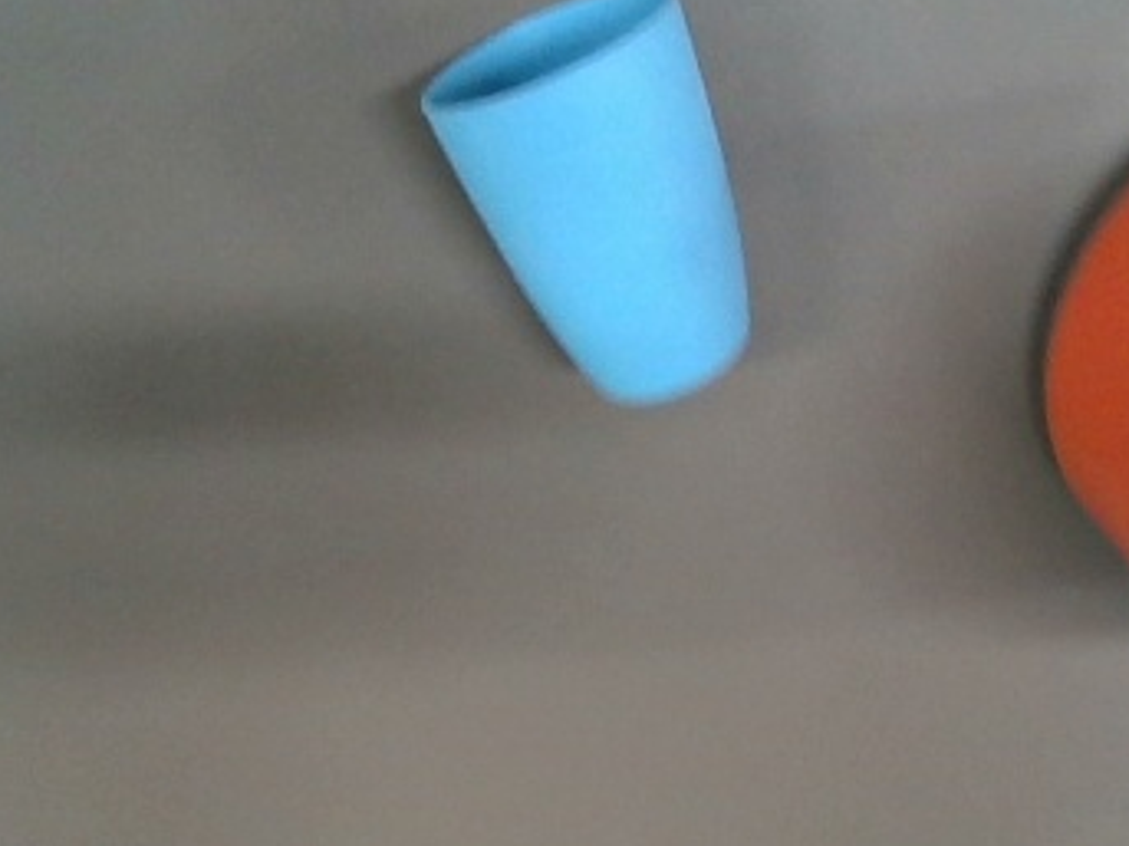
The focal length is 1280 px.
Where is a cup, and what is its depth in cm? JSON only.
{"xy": [574, 126], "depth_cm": 33.6}
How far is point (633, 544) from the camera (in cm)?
47.5
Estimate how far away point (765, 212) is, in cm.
41.3
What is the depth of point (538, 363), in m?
0.438
